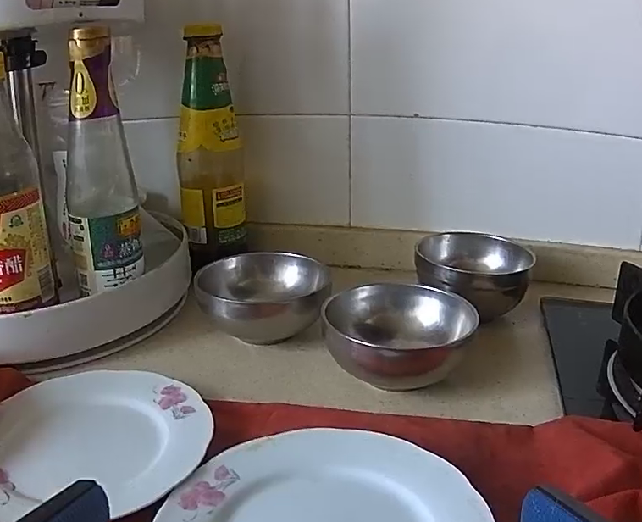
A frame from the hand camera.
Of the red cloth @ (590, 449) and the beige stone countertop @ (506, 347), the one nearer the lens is the red cloth.
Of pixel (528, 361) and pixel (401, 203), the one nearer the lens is pixel (528, 361).
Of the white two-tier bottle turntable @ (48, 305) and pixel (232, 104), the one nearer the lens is the white two-tier bottle turntable @ (48, 305).
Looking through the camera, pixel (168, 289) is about 55.8 cm away.
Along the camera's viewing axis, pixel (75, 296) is 52.5 cm out.
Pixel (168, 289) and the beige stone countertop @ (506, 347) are 30.1 cm apart.
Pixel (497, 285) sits 52.7 cm from the camera.
